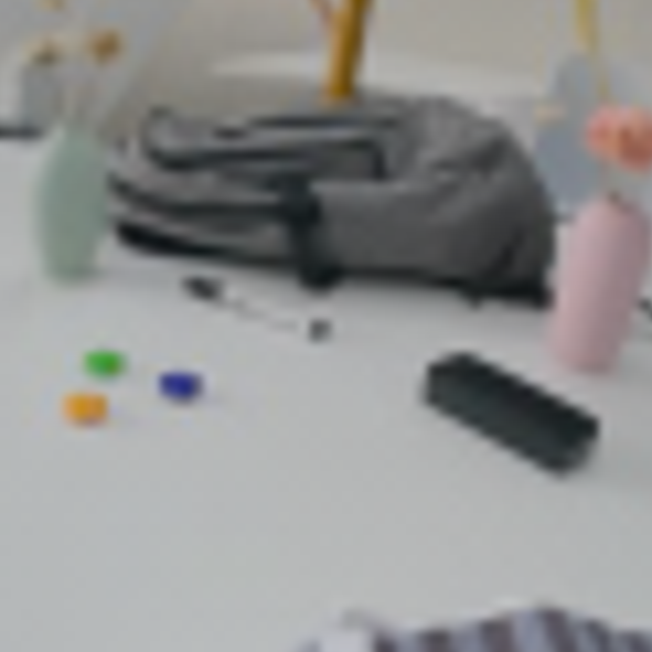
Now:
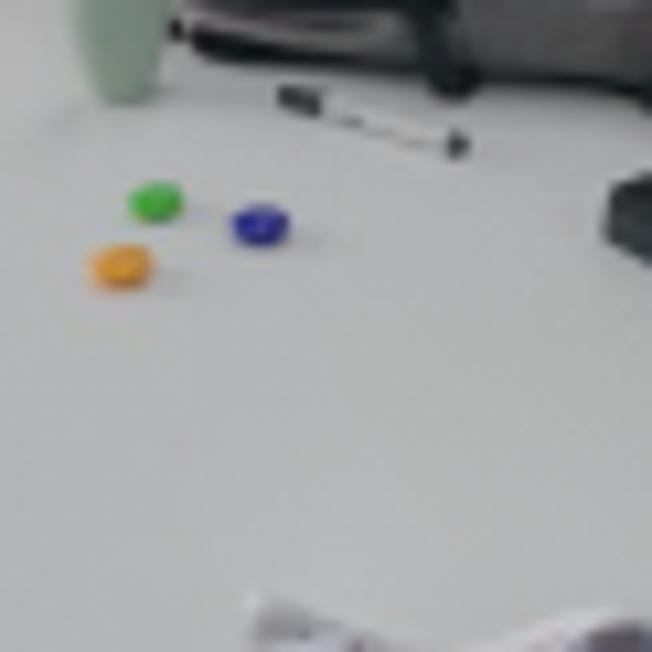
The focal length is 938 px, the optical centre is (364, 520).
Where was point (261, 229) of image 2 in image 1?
[181, 387]
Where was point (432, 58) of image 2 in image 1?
[305, 257]
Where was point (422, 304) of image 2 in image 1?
[292, 444]
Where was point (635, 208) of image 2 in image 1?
[446, 379]
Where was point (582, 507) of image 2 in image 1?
[394, 569]
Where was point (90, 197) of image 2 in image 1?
[52, 354]
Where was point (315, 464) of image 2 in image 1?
[224, 539]
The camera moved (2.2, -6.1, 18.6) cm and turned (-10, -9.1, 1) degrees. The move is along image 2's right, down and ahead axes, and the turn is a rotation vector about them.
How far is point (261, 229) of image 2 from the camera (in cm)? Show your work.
Same point in image 1: (181, 387)
Lens distortion: too large to triangulate
Depth by eye ≈ 44.7 cm
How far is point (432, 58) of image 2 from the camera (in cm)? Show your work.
Same point in image 1: (305, 257)
Lens distortion: too large to triangulate
Depth by eye ≈ 60.2 cm
